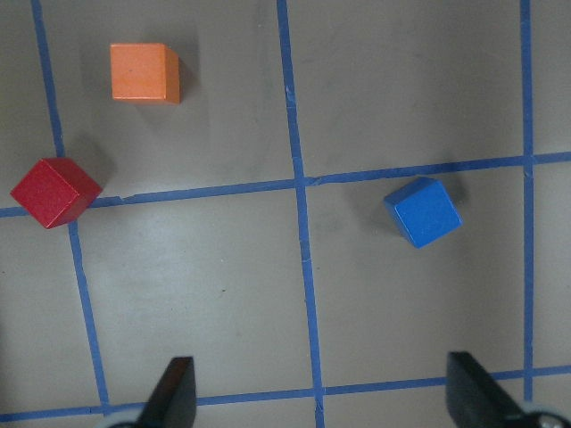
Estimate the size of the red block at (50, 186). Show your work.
Actual size ≈ 6.1 cm
Endpoints: (31, 168), (79, 214)
Apparent size = √((79 − 31)² + (214 − 168)²) = 66 px
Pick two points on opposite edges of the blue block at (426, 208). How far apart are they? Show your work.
Actual size ≈ 5.3 cm
Endpoints: (397, 225), (449, 196)
Apparent size = √((449 − 397)² + (225 − 196)²) = 60 px
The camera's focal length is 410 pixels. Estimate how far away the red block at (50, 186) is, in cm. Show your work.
Distance = focal length × actual size ÷ apparent size = 410 × 6.1 ÷ 66 = 37.9 cm
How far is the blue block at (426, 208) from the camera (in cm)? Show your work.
Distance = focal length × actual size ÷ apparent size = 410 × 5.3 ÷ 60 = 36.2 cm
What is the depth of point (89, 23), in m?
0.411
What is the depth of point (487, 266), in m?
0.446
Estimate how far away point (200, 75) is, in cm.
41.7
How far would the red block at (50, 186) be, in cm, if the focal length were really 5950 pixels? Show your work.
Distance = focal length × actual size ÷ apparent size = 5950 × 6.1 ÷ 66 = 549.9 cm
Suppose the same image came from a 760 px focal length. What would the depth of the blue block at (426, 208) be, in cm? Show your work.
Distance = focal length × actual size ÷ apparent size = 760 × 5.3 ÷ 60 = 67.1 cm
